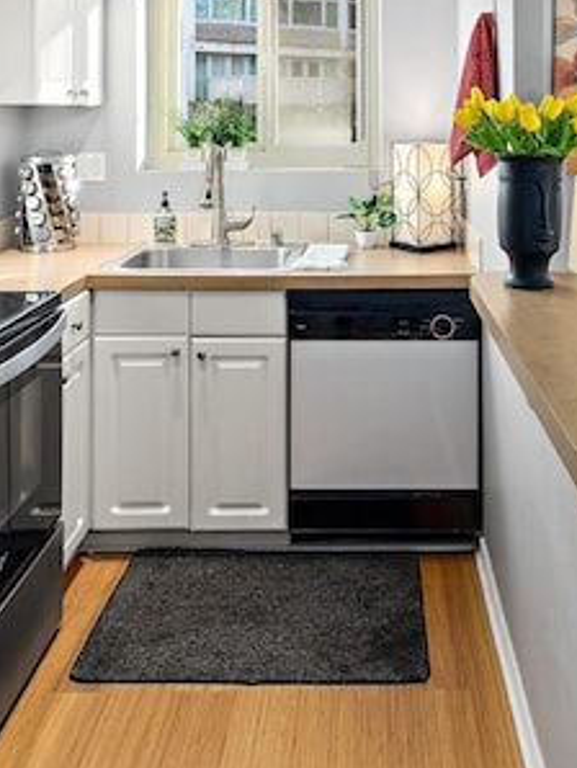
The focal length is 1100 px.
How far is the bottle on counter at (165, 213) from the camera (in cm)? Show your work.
Opposite edges: (165, 190), (165, 244)
Actual span ≈ 20.2 cm
Span in pixels = 244 - 190 = 54 px
Depth = focal length * actual span / span in pixels = 1100 * 20.2 / 54 = 411.5 cm
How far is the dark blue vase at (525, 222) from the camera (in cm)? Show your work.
Opposite edges: (530, 156), (528, 290)
Actual span ≈ 29.3 cm
Span in pixels = sqrt((530 - 528)^2 + (290 - 156)^2) = 134 px
Depth = focal length * actual span / span in pixels = 1100 * 29.3 / 134 = 240.5 cm
